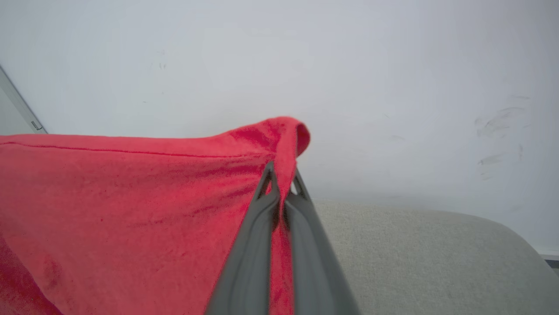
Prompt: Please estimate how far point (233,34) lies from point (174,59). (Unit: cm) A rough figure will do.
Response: 17 centimetres.

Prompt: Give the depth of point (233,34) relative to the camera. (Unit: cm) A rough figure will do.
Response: 45 centimetres.

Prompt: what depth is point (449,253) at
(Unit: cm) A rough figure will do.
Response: 32 centimetres.

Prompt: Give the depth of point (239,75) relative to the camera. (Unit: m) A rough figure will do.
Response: 0.49 metres.

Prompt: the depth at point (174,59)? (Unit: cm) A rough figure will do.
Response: 50 centimetres.

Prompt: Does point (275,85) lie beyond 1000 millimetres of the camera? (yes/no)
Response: No.

